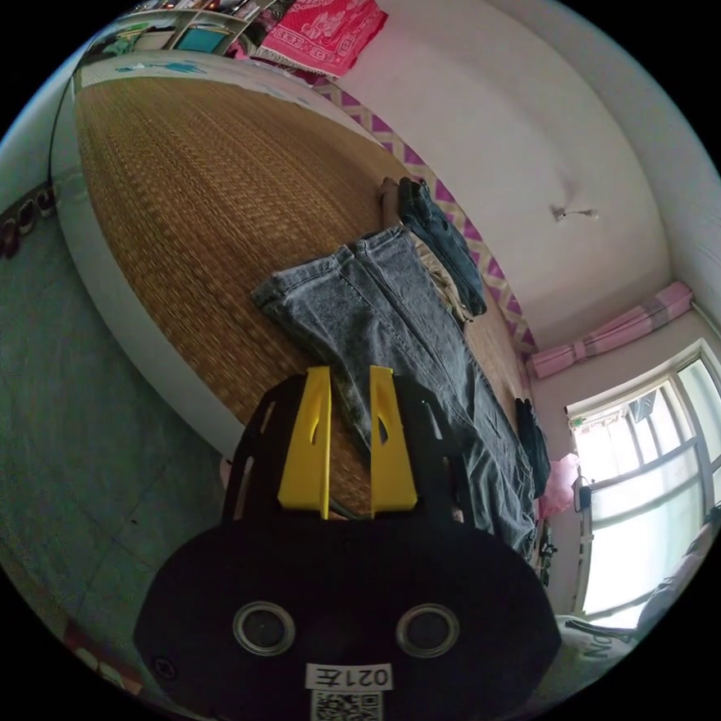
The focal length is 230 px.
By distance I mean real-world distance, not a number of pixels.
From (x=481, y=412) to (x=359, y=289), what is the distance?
50.3 cm

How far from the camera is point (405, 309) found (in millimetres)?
395

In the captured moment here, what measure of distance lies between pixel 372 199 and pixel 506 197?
1.993m

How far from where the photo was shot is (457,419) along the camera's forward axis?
0.400m

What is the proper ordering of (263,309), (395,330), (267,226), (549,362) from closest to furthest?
1. (263,309)
2. (267,226)
3. (395,330)
4. (549,362)

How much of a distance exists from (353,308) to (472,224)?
2303 millimetres

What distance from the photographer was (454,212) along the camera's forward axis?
1.877 m

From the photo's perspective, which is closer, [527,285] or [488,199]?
[488,199]

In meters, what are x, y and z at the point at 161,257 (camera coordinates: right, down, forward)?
(-0.178, -0.094, 0.149)

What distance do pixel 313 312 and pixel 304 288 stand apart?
1.07 inches

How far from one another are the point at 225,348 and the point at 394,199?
23.77 inches

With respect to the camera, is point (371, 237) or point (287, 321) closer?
point (287, 321)

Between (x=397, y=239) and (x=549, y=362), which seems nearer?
(x=397, y=239)

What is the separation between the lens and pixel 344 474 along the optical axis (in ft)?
0.750

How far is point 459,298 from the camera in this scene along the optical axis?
2.133 ft

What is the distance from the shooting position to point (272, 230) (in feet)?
0.836

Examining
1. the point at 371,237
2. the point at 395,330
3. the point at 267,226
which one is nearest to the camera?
the point at 267,226

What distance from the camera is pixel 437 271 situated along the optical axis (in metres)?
0.558

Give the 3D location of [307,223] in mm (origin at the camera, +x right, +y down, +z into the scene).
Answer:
(-80, -209, 313)

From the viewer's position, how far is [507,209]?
166.9 centimetres

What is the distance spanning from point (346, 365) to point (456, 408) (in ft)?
0.898

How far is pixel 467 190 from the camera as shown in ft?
5.615

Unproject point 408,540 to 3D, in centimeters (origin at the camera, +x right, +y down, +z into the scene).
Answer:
(1.2, 4.4, 4.6)
